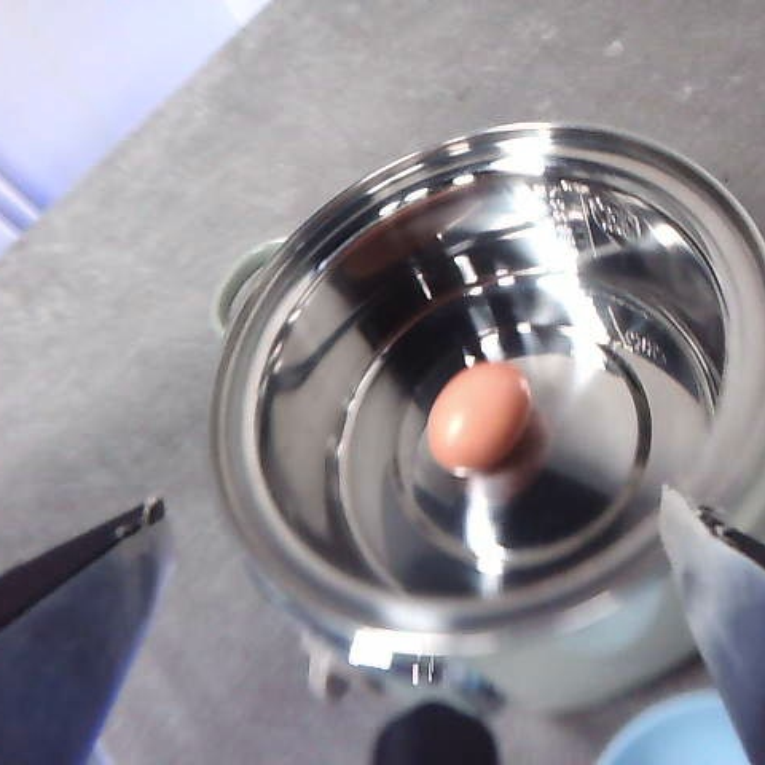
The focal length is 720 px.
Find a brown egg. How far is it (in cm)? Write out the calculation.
Location: (480, 413)
Edge pixels: (478, 364), (478, 469)
Span in pixels = 469 - 364 = 105 px
Actual span: about 4.9 cm
Distance = focal length * actual span / span in pixels = 720 * 4.9 / 105 = 33.6 cm
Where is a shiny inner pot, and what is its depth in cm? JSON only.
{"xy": [547, 271], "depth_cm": 35.7}
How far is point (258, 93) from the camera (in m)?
0.69
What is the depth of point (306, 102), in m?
0.65
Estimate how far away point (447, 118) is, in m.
0.57
